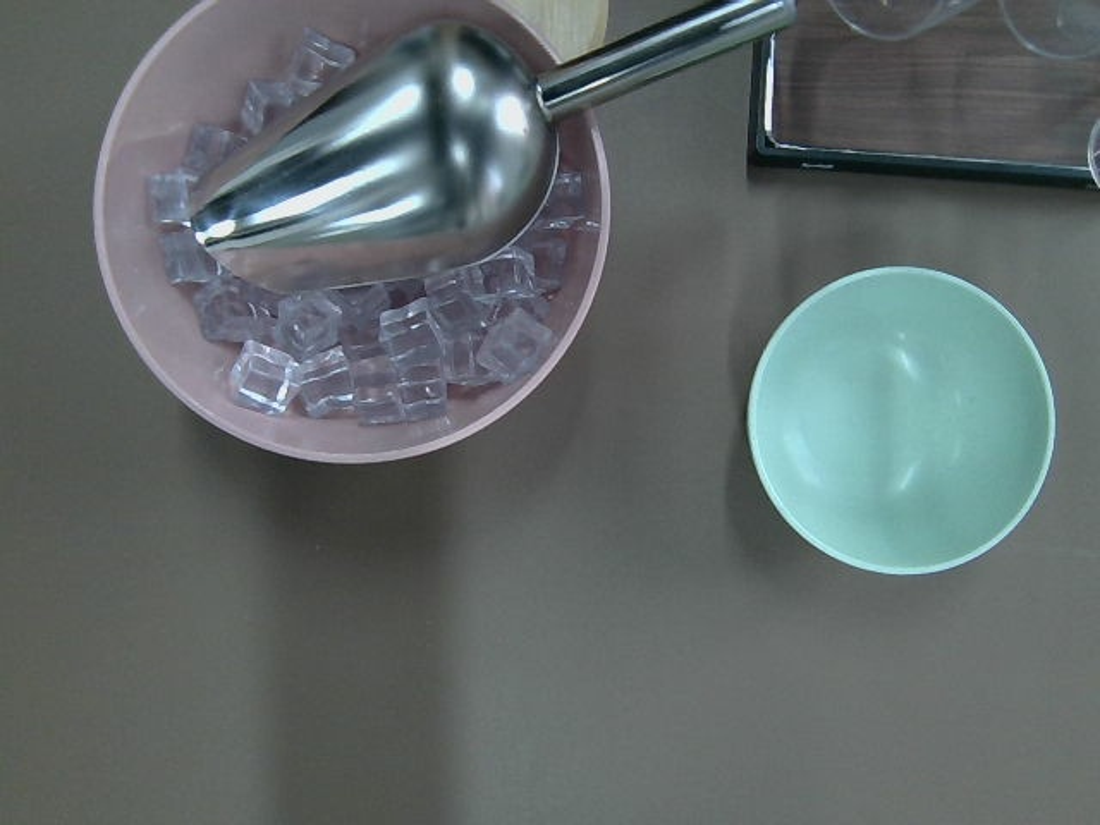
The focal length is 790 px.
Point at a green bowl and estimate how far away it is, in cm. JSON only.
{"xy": [903, 399], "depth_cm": 39.7}
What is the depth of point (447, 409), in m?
0.350
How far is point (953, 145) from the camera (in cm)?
40.6
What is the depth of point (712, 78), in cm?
41.1
